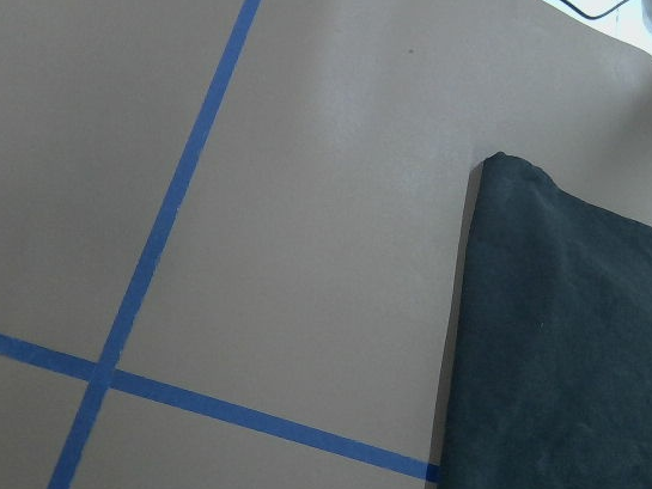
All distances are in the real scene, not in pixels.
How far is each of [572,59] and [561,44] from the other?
1.5 centimetres

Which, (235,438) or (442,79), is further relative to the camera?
(442,79)

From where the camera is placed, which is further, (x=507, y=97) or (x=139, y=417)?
(x=507, y=97)

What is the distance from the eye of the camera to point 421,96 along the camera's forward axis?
410mm

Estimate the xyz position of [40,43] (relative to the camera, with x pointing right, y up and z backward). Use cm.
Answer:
(-16.5, 11.6, -32.1)

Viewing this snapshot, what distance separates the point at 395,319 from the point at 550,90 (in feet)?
0.814

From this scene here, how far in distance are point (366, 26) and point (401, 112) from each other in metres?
0.070

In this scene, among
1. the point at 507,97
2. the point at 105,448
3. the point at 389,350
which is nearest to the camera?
the point at 105,448

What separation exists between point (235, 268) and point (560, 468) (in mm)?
243

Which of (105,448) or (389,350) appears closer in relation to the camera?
(105,448)

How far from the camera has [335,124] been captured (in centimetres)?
37.7

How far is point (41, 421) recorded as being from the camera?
26.6 centimetres

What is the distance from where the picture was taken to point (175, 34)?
354 millimetres

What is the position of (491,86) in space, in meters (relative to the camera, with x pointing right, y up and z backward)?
(0.128, 0.123, -0.438)

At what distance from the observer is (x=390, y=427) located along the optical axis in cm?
32.9

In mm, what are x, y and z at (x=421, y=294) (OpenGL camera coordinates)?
(62, -33, -363)

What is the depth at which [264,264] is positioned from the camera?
1.083 ft

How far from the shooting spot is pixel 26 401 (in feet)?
0.875

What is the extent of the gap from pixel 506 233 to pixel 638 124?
0.642ft

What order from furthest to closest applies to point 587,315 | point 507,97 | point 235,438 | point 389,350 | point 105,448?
point 507,97, point 587,315, point 389,350, point 235,438, point 105,448

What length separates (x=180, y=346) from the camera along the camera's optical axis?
30.0 cm

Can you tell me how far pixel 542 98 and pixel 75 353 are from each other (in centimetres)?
38.9

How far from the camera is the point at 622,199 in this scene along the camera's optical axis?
1.494ft
